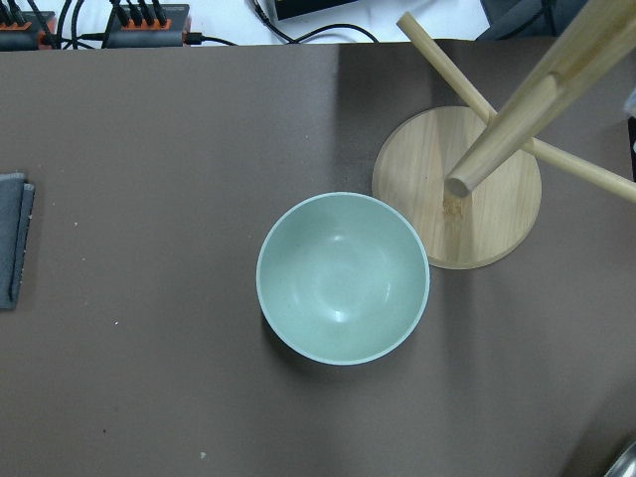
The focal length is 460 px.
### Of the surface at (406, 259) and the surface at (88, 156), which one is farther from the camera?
The more distant is the surface at (88, 156).

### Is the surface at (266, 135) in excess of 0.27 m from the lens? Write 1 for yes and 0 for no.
1

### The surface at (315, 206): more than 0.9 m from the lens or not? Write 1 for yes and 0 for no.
0

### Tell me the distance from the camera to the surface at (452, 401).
The camera is 0.391 m from the surface at (452, 401).

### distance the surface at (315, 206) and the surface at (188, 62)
It comes to 0.209 m.

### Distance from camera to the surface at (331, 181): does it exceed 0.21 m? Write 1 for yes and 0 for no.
1

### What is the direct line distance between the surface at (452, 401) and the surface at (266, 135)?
Straight line: 0.291 m.

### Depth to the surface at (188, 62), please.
That's 0.452 m.

